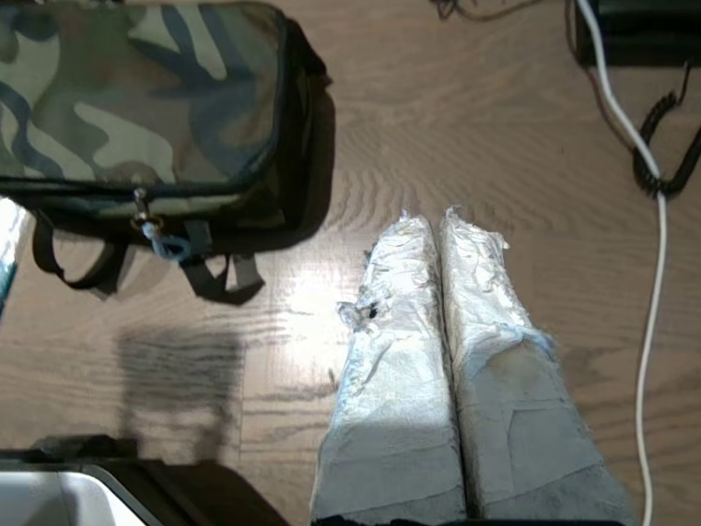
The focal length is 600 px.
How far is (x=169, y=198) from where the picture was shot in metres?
0.572

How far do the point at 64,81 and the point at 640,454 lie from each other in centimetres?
70.2

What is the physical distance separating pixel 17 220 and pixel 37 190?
0.641ft

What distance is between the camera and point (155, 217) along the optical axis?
591mm

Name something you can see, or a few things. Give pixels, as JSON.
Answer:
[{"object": "white cable", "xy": [653, 306]}]

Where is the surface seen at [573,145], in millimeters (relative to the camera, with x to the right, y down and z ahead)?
(269, -142, 706)

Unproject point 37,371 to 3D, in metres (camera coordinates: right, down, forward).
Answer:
(-0.364, 0.127, 0.708)

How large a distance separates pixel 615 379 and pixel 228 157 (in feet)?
1.560

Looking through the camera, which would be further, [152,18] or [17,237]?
[17,237]

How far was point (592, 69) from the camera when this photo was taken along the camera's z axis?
724mm

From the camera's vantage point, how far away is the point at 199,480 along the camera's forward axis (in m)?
0.665

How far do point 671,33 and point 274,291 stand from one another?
547 mm

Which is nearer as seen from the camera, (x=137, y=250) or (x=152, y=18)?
(x=152, y=18)

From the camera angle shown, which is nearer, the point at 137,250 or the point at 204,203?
the point at 204,203

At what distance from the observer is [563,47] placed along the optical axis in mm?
733

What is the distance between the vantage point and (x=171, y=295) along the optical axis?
0.713 metres

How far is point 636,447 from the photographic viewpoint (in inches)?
24.78

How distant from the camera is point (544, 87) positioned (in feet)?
2.379
